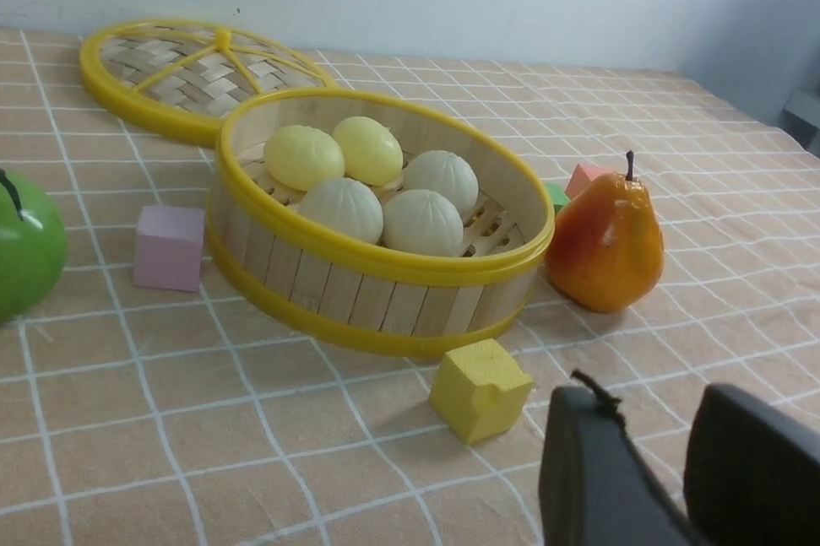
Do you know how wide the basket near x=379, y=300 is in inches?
Best guess: 7.7 inches.

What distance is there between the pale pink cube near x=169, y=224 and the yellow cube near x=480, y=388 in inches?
It comes to 7.5 inches.

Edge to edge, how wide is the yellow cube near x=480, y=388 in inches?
Just about 1.9 inches.

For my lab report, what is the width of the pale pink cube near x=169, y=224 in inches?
Looks like 1.4 inches.

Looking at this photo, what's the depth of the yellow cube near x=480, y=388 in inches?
14.9 inches or so.

